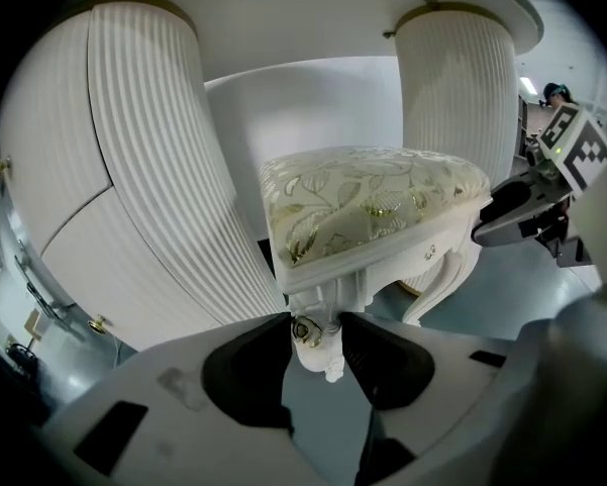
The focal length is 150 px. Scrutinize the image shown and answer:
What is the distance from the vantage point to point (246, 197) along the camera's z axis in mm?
505

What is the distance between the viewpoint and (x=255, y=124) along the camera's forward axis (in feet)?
1.267

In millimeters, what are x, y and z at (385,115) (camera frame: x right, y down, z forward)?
(253, -404, 355)

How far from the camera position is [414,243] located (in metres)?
0.086

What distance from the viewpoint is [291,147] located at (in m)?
0.443

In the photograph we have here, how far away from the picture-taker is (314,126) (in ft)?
1.363

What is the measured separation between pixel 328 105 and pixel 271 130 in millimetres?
201

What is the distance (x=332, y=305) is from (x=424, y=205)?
0.091m

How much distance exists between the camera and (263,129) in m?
0.399

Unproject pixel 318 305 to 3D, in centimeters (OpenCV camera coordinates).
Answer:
(0.9, 4.1, 9.4)

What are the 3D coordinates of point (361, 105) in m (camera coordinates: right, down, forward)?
(0.171, -0.425, 0.351)

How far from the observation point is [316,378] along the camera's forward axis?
291 millimetres

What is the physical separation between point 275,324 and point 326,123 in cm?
55.2

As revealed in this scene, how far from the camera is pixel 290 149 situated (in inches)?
17.54

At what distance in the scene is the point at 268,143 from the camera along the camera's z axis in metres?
0.426
